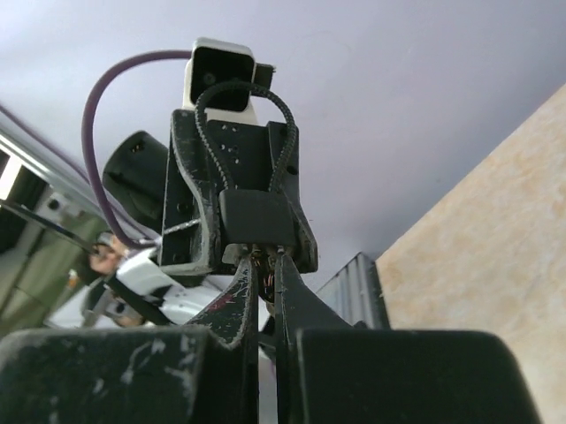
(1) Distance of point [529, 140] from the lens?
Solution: 49.2 cm
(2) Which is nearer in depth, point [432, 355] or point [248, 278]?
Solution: Point [432, 355]
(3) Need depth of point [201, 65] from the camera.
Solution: 22.7 cm
